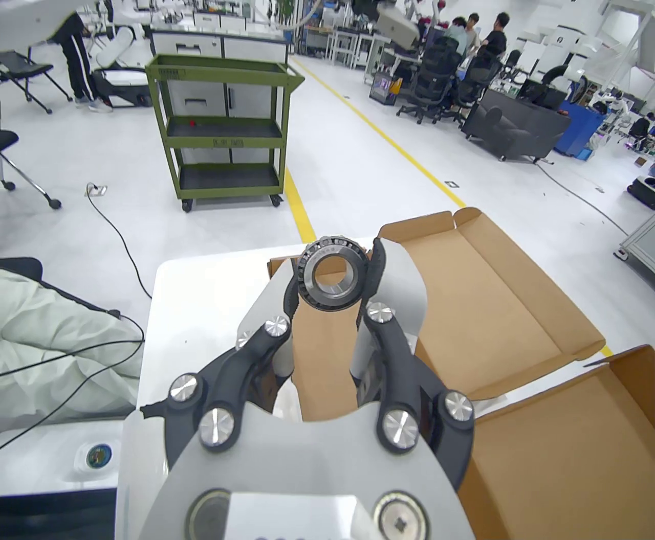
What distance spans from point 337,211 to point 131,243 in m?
1.204

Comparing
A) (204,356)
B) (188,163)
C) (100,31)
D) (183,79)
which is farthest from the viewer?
(100,31)

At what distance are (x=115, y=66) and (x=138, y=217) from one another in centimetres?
245.2

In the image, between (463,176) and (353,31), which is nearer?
(463,176)

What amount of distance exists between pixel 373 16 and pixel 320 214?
136.3 centimetres

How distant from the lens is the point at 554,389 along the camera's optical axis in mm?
272

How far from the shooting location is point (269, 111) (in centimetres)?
150.6

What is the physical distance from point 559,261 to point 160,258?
259.0cm

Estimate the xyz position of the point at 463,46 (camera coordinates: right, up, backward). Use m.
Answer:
(1.764, 2.564, -2.764)

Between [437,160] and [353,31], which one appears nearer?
[437,160]

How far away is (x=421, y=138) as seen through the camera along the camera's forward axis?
110.82 inches

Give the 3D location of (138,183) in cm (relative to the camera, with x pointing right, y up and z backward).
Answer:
(-123.0, 50.7, -163.4)

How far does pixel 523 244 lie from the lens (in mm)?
1733

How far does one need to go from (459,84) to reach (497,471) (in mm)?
4009

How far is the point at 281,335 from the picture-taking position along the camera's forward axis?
8.3 centimetres

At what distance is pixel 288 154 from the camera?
6.969 feet

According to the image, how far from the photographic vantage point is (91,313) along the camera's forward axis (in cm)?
60.8

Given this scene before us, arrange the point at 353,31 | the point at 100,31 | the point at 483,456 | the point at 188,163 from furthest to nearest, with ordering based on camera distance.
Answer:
1. the point at 353,31
2. the point at 100,31
3. the point at 188,163
4. the point at 483,456

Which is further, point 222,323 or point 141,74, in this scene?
point 141,74

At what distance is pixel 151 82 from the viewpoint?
42.51 inches

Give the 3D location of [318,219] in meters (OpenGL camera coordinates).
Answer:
(-0.006, 0.250, -1.587)

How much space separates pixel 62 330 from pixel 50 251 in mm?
1007

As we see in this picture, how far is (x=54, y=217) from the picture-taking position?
132.9 centimetres
